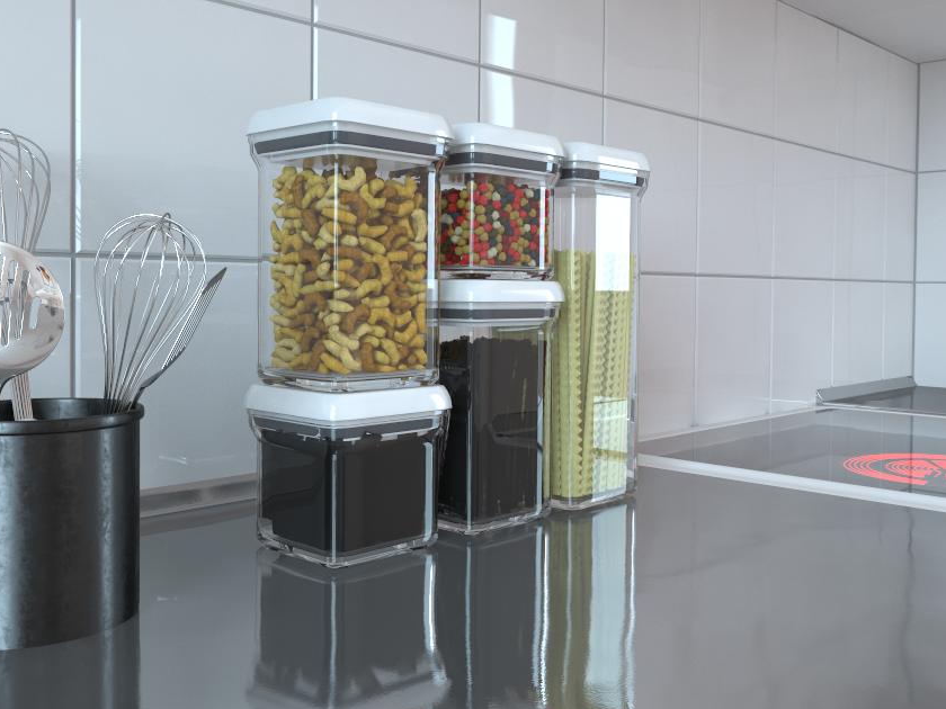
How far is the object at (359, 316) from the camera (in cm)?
67.9
